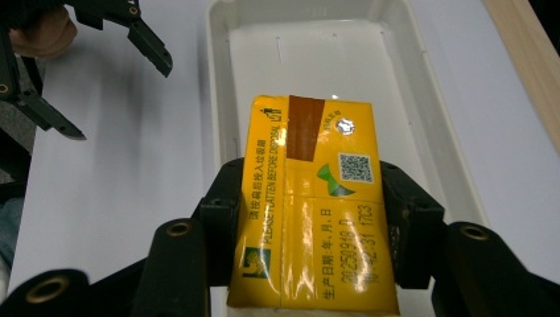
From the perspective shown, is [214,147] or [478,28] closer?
[214,147]

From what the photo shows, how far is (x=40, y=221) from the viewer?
235 mm

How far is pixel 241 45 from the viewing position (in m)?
0.304

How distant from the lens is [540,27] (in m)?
0.379

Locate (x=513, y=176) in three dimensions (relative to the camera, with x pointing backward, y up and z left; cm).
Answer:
(-27.3, -1.6, -22.5)

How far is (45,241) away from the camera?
23.0 cm

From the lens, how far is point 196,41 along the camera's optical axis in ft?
1.011

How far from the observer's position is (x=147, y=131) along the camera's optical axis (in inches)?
10.55

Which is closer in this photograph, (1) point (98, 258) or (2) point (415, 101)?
(1) point (98, 258)

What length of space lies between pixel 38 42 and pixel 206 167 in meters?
0.165

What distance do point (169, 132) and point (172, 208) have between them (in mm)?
72

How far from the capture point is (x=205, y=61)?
299 millimetres

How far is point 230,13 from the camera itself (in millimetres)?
294

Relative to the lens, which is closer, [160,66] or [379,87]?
[160,66]

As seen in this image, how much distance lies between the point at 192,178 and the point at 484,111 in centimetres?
30.1

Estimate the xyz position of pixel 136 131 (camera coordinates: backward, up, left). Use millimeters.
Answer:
(-268, 26, 133)

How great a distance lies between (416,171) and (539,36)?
297mm

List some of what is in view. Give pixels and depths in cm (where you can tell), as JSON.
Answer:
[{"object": "tray", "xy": [424, 86], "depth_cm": 26.7}, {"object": "carton", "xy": [311, 204]}]
